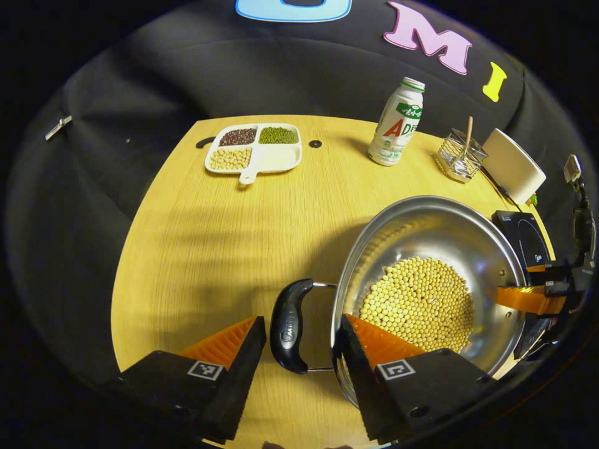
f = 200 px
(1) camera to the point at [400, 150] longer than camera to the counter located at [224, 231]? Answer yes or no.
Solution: Yes.
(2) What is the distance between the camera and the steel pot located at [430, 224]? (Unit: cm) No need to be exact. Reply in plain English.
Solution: The steel pot located at [430, 224] sits 21cm from the camera.
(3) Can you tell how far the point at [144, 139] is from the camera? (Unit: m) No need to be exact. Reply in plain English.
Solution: From where the picture was taken, the point at [144, 139] is about 0.40m away.
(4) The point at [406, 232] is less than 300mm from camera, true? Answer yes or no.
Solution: Yes.
